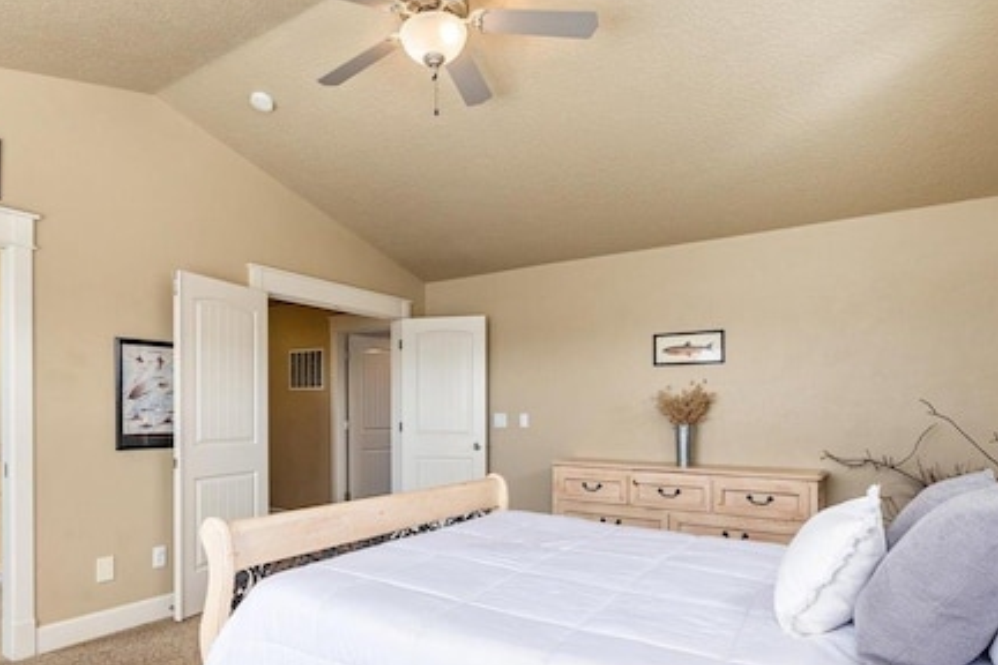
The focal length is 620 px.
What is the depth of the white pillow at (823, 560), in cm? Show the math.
Edges: (877, 484), (800, 636)
Physical size ≈ 35.7 cm
Apparent size = √((877 - 800)² + (636 - 484)²) = 170 px
Depth = focal length × physical size / apparent size = 620 × 35.7 / 170 = 130.2 cm
